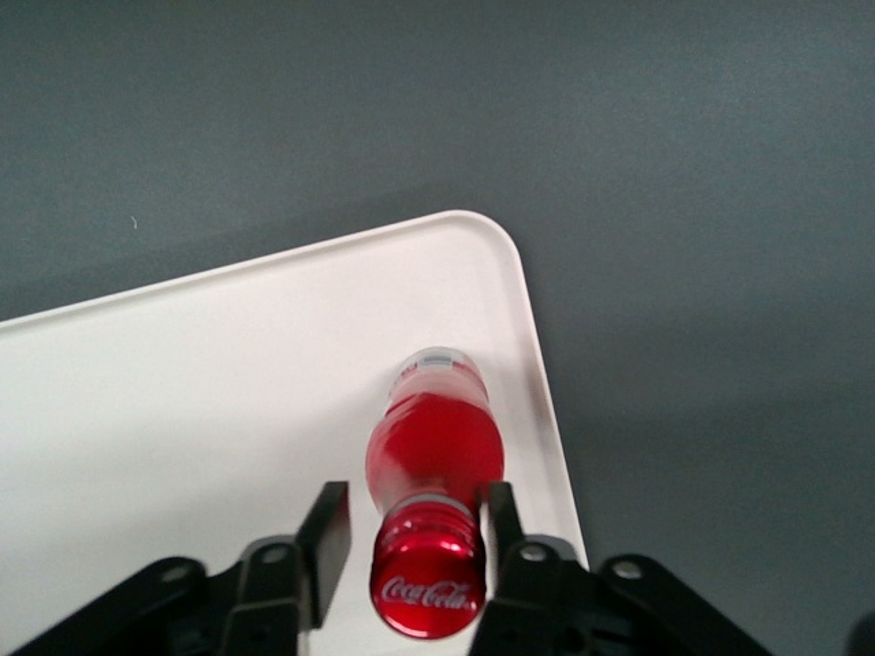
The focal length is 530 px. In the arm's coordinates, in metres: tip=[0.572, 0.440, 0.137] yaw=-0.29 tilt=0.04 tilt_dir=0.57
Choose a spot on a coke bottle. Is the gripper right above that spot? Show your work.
Coke bottle: at (428, 443)
Going straight down, the gripper lands at: (410, 509)
Error right in the image ≈ 0.006 m
Error up in the image ≈ 0.016 m
Image right, in the arm's axes = (cos(yaw), sin(yaw)) = (cos(-0.29), sin(-0.29)) = (0.958, -0.286)
Image up, in the arm's axes = (-sin(yaw), cos(yaw)) = (0.286, 0.958)
Move = error right · image right + error up · image up = 0.006 · (0.958, -0.286) + 0.016 · (0.286, 0.958) = (0.010, 0.014) m
Goal = tip + move = (0.572, 0.440) + (0.010, 0.014) = (0.582, 0.454) m
Distance to move = √(0.010² + 0.014²) = 0.017 m
Lined up (within 0.02 m)? 0.017 < 0.02, so yes
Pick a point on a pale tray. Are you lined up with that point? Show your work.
Pale tray: at (207, 397)
Going straight down, the gripper lands at: (410, 509)
Error right in the image ≈ -0.123 m
Error up in the image ≈ 0.003 m
Image right, in the arm's axes = (cos(yaw), sin(yaw)) = (cos(-0.29), sin(-0.29)) = (0.958, -0.286)
Image up, in the arm's axes = (-sin(yaw), cos(yaw)) = (0.286, 0.958)
Move = error right · image right + error up · image up = -0.123 · (0.958, -0.286) + 0.003 · (0.286, 0.958) = (-0.117, 0.038) m
Goal = tip + move = (0.572, 0.440) + (-0.117, 0.038) = (0.455, 0.478) m
Distance to move = √((-0.117)² + 0.038²) = 0.123 m
Lined up (within 0.02 m)? 0.123 ≥ 0.02, so no
